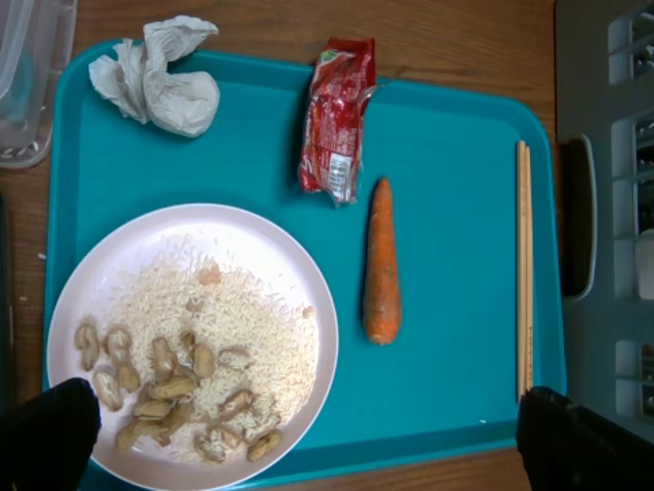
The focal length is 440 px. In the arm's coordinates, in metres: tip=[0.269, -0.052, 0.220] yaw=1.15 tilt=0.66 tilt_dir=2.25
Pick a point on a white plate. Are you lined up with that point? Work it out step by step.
White plate: pixel (236, 237)
Spot straight below the gripper: (200, 332)
Offset right in the image ≈ 0.022 m
Offset up in the image ≈ 0.065 m
Image right, in the arm's axes = (cos(yaw), sin(yaw)) = (cos(1.15), sin(1.15)) = (0.408, 0.913)
Image up, in the arm's axes = (-sin(yaw), cos(yaw)) = (-0.913, 0.408)
Move = offset right × image right + offset up × image up = 0.022 × (0.408, 0.913) + 0.065 × (-0.913, 0.408) = (-0.050, 0.047) m
Target = tip + move = (0.269, -0.052) + (-0.050, 0.047) = (0.219, -0.005) m
Distance to move = √((-0.050)² + 0.047²) = 0.069 m
Lined up (within 0.02 m)? 0.069 ≥ 0.02, so no
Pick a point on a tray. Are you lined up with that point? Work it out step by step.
Tray: pixel (421, 404)
Spot straight below the gripper: (200, 332)
Offset right in the image ≈ 0.180 m
Offset up in the image ≈ -0.062 m
Image right, in the arm's axes = (cos(yaw), sin(yaw)) = (cos(1.15), sin(1.15)) = (0.408, 0.913)
Image up, in the arm's axes = (-sin(yaw), cos(yaw)) = (-0.913, 0.408)
Move = offset right × image right + offset up × image up = 0.180 × (0.408, 0.913) + (-0.062) × (-0.913, 0.408) = (0.130, 0.139) m
Target = tip + move = (0.269, -0.052) + (0.130, 0.139) = (0.399, 0.087) m
Distance to move = √(0.130² + 0.139²) = 0.190 m
Lined up (within 0.02 m)? 0.190 ≥ 0.02, so no
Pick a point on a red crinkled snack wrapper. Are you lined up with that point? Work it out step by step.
Red crinkled snack wrapper: pixel (342, 81)
Spot straight below the gripper: (200, 332)
Offset right in the image ≈ 0.097 m
Offset up in the image ≈ 0.188 m
Image right, in the arm's axes = (cos(yaw), sin(yaw)) = (cos(1.15), sin(1.15)) = (0.408, 0.913)
Image up, in the arm's axes = (-sin(yaw), cos(yaw)) = (-0.913, 0.408)
Move = offset right × image right + offset up × image up = 0.097 × (0.408, 0.913) + 0.188 × (-0.913, 0.408) = (-0.132, 0.165) m
Target = tip + move = (0.269, -0.052) + (-0.132, 0.165) = (0.137, 0.113) m
Distance to move = √((-0.132)² + 0.165²) = 0.211 m
Lined up (within 0.02 m)? 0.211 ≥ 0.02, so no
